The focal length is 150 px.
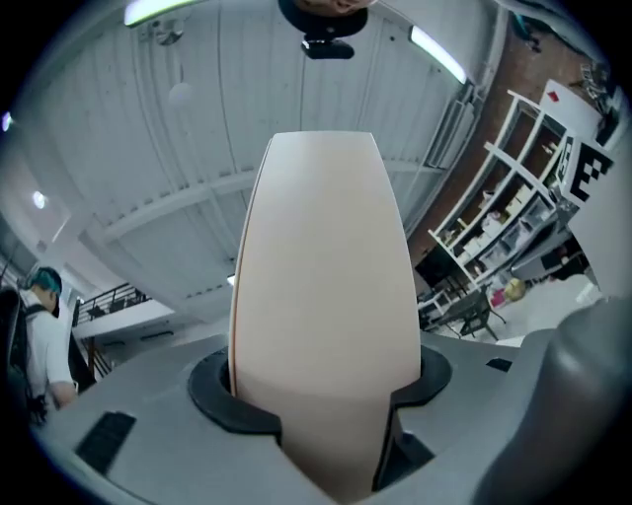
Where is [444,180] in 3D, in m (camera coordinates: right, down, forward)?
(3.022, -1.743, 2.800)

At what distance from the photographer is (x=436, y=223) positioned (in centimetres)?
322.6

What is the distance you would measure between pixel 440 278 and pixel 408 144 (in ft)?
10.493

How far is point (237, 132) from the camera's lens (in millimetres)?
1130

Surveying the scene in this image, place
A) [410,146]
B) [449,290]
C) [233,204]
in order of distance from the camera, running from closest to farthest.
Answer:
[233,204], [410,146], [449,290]

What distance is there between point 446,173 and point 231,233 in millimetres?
4663

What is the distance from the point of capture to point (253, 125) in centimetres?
116.0

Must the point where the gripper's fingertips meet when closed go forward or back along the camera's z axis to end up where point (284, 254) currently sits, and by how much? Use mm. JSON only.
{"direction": "back", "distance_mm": 27}

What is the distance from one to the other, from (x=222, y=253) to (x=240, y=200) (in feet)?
3.020

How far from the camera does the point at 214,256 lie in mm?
2008

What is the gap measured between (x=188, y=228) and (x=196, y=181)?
622 mm

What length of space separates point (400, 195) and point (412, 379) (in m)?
3.836

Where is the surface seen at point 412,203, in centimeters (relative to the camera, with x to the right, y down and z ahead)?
(253.0, -132.2, 363.8)

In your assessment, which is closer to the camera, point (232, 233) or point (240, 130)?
point (240, 130)

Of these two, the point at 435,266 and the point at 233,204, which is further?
the point at 435,266

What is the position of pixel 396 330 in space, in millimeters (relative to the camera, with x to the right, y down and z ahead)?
(40, 42, 69)

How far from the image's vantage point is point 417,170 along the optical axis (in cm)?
262.3

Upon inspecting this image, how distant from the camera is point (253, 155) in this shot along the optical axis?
4.531ft

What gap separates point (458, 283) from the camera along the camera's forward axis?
108.31 inches

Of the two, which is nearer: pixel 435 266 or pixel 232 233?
pixel 232 233

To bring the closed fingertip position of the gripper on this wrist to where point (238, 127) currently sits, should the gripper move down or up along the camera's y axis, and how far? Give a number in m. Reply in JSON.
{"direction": "up", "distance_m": 1.267}

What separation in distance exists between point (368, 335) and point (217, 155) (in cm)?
184.7

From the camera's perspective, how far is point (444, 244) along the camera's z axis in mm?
2692

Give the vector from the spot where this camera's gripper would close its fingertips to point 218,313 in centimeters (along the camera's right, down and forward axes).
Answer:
(-242.2, 141.8, 291.4)

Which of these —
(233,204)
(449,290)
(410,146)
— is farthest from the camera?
(449,290)

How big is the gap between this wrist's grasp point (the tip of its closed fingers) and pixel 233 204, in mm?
1987

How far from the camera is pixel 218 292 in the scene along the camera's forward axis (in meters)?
2.557
